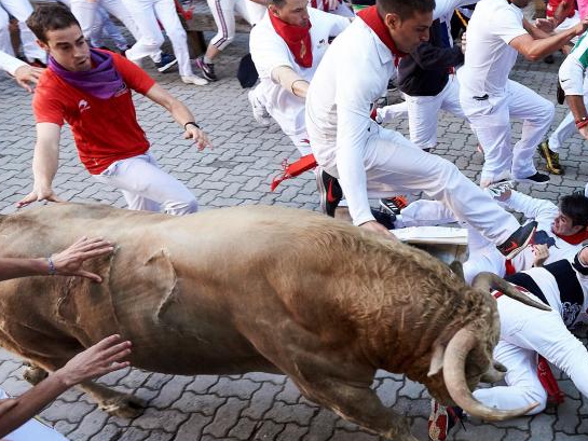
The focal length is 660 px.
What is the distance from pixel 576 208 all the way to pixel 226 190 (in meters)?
3.57

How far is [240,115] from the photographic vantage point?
8787 millimetres

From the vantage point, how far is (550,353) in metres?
3.74

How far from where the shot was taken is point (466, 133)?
769cm

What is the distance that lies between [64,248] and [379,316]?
175 cm

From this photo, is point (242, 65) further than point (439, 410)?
Yes

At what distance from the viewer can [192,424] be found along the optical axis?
4237mm

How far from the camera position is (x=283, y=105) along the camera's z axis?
6.19 meters

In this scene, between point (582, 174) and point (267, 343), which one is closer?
point (267, 343)

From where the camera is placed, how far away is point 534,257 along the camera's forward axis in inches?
177

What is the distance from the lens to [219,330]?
3.41 meters

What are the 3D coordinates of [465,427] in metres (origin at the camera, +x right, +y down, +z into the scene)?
(1.02, 1.23, 3.89)

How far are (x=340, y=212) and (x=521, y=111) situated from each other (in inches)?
76.0

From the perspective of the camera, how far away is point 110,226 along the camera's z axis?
3.66 metres

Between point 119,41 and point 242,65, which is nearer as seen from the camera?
point 242,65

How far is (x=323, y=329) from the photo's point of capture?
3158mm

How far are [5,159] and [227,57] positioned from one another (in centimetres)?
399

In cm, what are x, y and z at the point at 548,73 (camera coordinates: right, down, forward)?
(353, -203, 917)

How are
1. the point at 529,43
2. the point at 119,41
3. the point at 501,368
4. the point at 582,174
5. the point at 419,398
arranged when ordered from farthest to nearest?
the point at 119,41, the point at 582,174, the point at 529,43, the point at 419,398, the point at 501,368

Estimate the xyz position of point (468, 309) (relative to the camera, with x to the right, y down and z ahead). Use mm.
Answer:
(797, 409, 2998)

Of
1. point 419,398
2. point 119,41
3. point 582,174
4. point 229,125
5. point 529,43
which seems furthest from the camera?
point 119,41

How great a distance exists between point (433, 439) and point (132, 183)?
9.26 feet

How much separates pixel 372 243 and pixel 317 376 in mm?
742
